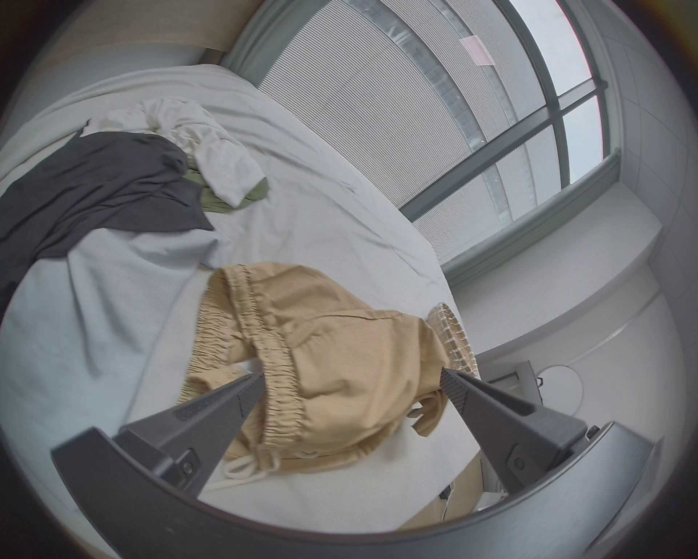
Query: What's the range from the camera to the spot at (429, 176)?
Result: 1.223 m
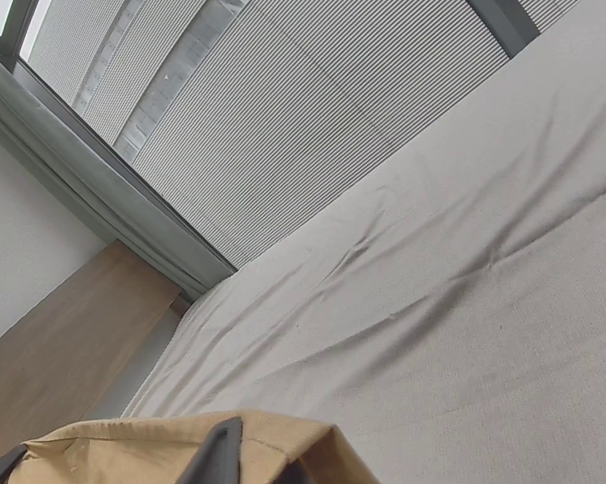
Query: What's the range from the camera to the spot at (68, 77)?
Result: 1.115 m
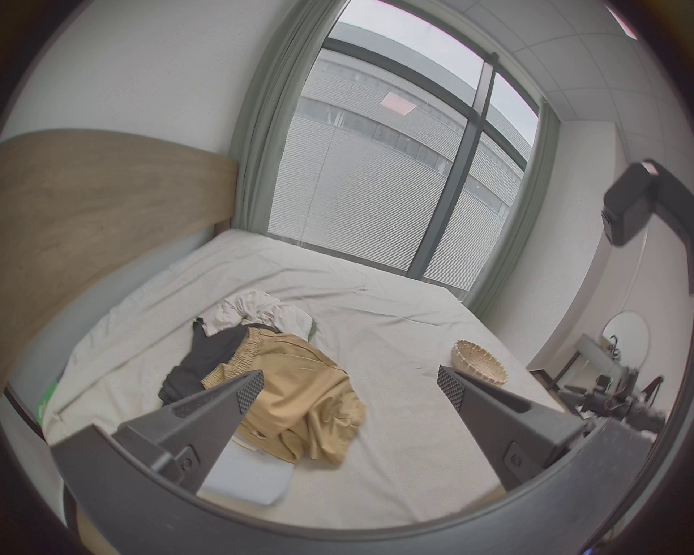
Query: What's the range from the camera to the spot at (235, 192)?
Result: 1.101 m
